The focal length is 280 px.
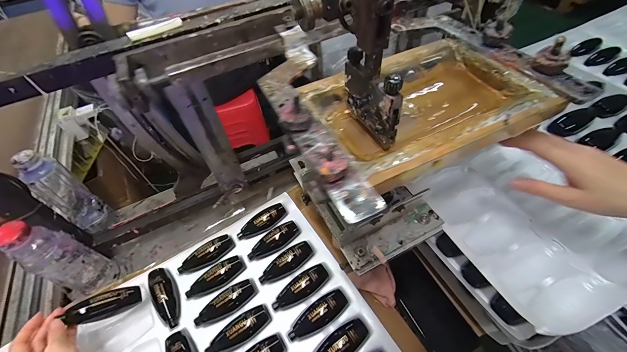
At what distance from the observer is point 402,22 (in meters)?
0.404

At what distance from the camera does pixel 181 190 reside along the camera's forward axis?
0.604 meters

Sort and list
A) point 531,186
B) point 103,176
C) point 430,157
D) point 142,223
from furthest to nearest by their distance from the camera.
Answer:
point 103,176, point 142,223, point 531,186, point 430,157

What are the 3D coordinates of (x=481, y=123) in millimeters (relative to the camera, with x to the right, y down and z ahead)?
(161, -50, 269)

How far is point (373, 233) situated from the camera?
374mm

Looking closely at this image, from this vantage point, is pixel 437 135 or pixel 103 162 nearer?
pixel 437 135

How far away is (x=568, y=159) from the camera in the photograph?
0.305 metres

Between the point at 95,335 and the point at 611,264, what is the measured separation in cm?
75.6

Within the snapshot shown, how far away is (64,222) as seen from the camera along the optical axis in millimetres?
482

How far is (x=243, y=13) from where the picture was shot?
369mm

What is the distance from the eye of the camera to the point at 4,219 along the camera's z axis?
407 mm

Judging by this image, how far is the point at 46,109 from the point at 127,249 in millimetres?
827

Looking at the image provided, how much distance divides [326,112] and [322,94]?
0.021m

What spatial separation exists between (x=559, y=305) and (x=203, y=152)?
535 mm

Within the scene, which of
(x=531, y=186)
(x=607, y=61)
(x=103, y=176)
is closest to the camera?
(x=531, y=186)

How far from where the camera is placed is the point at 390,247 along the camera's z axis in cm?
35.9

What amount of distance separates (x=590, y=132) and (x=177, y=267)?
0.772 meters

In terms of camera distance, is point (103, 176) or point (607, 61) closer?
point (607, 61)

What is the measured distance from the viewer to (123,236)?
534mm

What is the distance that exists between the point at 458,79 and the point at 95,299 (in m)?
0.596

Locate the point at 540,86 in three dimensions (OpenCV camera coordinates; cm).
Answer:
(24.1, -9.6, 29.7)

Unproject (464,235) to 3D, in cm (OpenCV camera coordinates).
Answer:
(20.7, 8.2, 38.3)

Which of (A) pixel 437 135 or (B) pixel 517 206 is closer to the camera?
(A) pixel 437 135
